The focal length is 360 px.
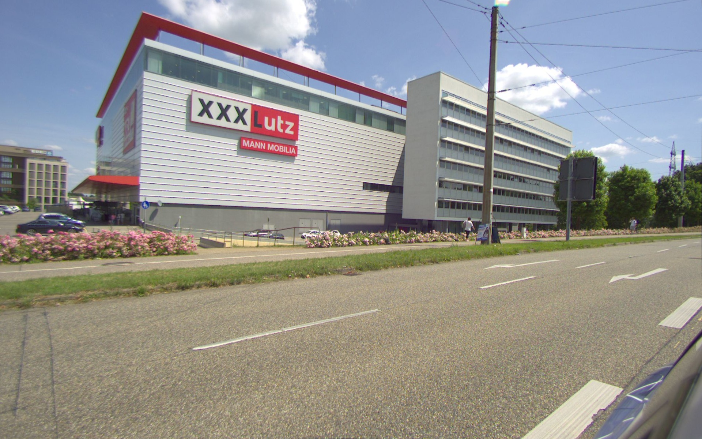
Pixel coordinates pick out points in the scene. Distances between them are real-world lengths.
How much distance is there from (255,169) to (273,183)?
3.85m

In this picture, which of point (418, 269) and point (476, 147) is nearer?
point (418, 269)

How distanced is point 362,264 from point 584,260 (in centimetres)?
895

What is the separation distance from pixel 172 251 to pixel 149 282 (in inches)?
208

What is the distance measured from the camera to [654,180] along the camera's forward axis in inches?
1623

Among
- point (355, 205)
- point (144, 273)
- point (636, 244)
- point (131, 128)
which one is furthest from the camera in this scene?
point (355, 205)

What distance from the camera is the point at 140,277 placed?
24.6 feet

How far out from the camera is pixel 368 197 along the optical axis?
2957 inches

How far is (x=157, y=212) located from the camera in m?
50.7

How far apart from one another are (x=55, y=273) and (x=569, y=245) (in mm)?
22115

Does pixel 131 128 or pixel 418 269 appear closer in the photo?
pixel 418 269

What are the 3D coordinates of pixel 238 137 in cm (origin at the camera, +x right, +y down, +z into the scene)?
(-1705, -1181, 5748)

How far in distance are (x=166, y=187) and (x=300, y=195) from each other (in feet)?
72.0

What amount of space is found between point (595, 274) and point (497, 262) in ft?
10.1

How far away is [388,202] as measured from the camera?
78.7m

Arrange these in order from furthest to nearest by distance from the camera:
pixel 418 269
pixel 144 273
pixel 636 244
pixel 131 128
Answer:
pixel 131 128 > pixel 636 244 > pixel 418 269 > pixel 144 273

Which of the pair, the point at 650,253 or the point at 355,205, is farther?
the point at 355,205

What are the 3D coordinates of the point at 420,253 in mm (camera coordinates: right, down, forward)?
(2639, 1302, 12912)

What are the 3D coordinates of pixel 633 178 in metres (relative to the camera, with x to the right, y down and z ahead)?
(32.90, -4.03, 41.66)

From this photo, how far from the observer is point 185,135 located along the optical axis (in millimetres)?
52489

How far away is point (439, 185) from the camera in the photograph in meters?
62.7

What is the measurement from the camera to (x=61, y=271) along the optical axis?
822 centimetres

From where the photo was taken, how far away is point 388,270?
10316 mm
